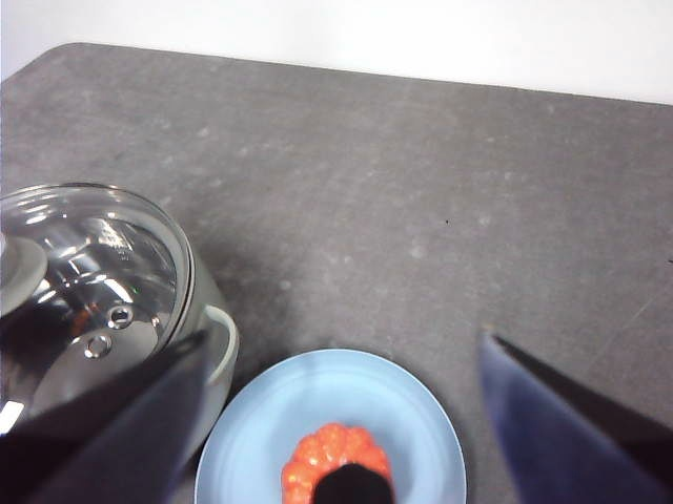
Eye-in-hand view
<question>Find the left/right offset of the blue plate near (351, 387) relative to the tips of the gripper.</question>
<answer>Right by 0.006 m</answer>
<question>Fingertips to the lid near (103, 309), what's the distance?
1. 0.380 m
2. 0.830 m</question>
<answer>1</answer>
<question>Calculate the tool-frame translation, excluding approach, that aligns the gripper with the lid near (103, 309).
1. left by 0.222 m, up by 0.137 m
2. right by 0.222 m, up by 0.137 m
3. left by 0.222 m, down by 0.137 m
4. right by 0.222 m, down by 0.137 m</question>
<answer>3</answer>
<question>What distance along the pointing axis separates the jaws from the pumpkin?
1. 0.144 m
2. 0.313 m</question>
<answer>1</answer>
